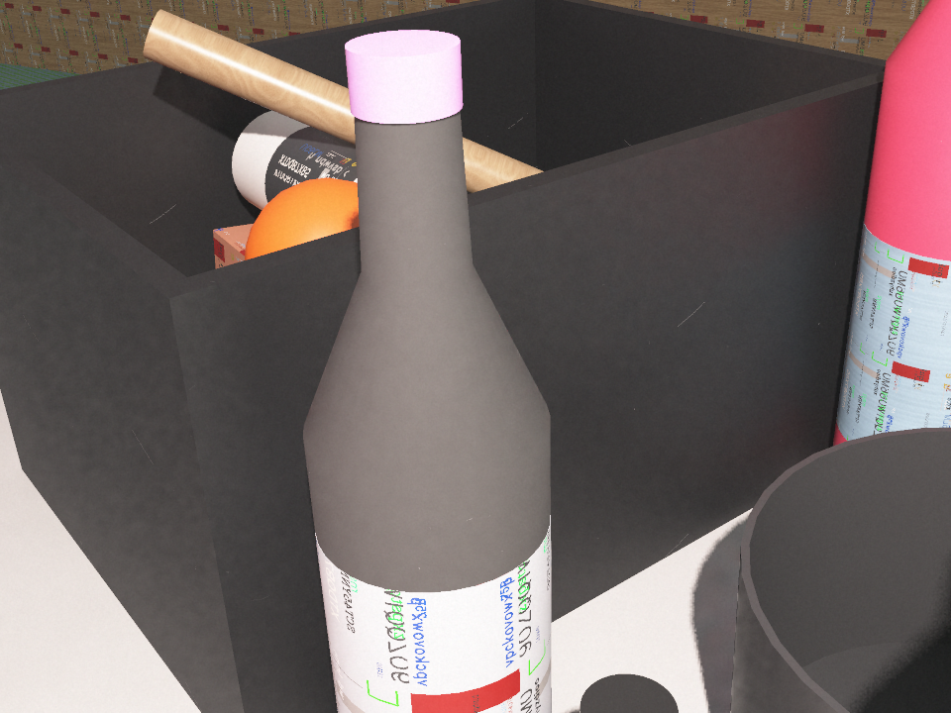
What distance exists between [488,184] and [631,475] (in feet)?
0.541

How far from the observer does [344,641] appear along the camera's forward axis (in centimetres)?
35.7

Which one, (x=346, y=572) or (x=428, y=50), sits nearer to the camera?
(x=428, y=50)

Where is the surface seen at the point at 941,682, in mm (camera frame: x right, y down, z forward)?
(202, 141, 489)

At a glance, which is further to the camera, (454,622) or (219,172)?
(219,172)

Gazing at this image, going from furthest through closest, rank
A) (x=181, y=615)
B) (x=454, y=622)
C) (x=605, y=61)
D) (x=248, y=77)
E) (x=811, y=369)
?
1. (x=605, y=61)
2. (x=811, y=369)
3. (x=248, y=77)
4. (x=181, y=615)
5. (x=454, y=622)

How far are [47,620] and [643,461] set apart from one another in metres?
0.300

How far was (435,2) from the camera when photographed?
142.72 inches

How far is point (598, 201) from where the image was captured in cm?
45.2

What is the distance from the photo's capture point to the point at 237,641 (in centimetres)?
42.0

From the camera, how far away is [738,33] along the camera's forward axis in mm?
639

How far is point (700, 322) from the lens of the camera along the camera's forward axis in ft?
1.714

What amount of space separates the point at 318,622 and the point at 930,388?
12.25 inches

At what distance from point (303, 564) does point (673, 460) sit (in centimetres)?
20.5

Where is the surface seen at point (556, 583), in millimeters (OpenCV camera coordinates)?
(38, 106, 528)

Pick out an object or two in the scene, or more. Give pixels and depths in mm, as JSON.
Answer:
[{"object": "bottle", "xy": [427, 426], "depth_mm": 313}]

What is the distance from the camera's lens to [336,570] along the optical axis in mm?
344

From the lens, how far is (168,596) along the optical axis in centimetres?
47.5
